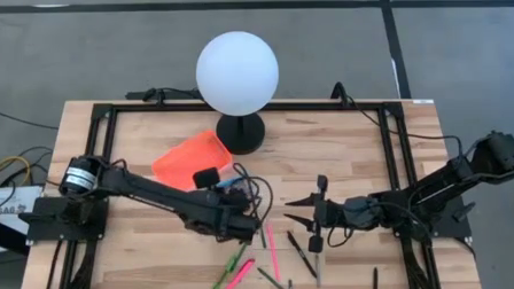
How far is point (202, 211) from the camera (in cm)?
70.9
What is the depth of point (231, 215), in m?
0.784
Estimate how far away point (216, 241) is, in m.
0.904
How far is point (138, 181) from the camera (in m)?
0.678
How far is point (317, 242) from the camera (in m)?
0.849
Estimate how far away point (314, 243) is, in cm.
84.9
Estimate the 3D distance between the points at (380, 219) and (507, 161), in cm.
26.2
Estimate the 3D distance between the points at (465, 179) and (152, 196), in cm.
59.1
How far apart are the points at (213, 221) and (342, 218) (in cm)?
31.5
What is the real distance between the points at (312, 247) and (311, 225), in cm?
5.3
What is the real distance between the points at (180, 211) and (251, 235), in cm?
16.3
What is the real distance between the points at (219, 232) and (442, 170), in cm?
46.1
